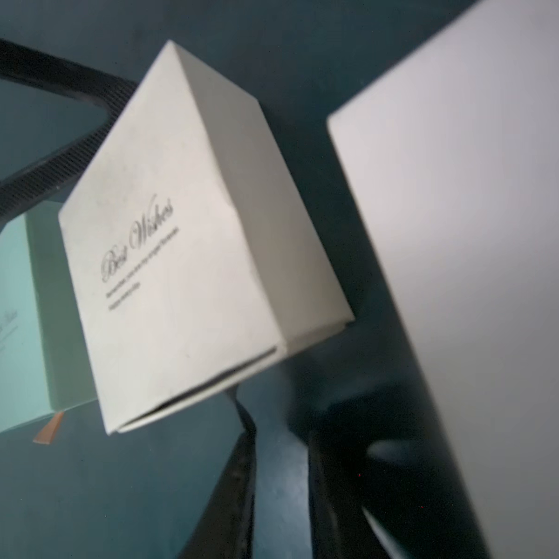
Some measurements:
Query: Tell me if the tool tip is pointed at the drawer-style jewelry box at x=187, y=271 with no more than 0.032 m of miss. Return a boolean.
Result: False
Query: How far does the arm still need to advance before the fingertips are even with the drawer-style jewelry box? (in m) No need to be exact. Number only.
Result: 0.01
